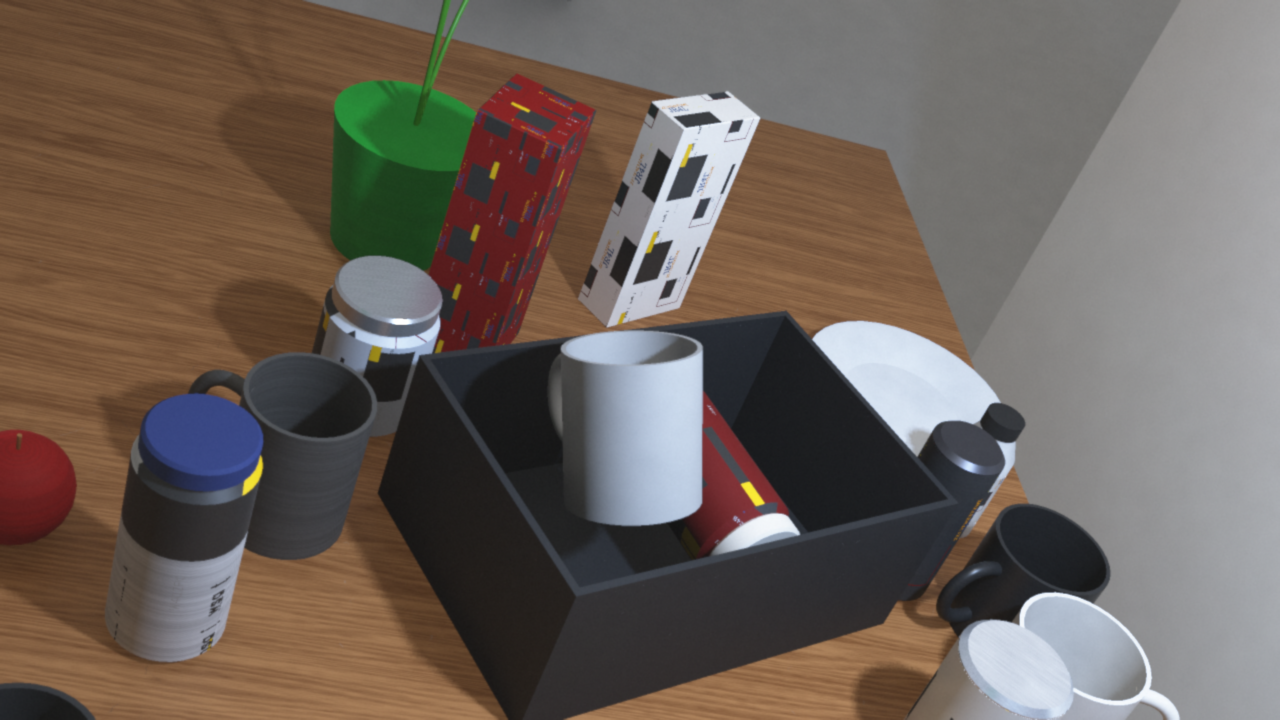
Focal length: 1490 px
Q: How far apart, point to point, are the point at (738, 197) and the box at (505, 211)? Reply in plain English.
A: It's about 46.6 centimeters.
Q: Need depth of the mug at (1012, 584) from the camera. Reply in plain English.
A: It's 101.1 centimeters away.
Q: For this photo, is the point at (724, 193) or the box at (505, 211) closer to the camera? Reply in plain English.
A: That's the box at (505, 211).
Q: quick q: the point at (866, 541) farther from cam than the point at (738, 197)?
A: no
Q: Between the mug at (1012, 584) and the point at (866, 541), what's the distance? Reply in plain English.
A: Around 13.7 centimeters.
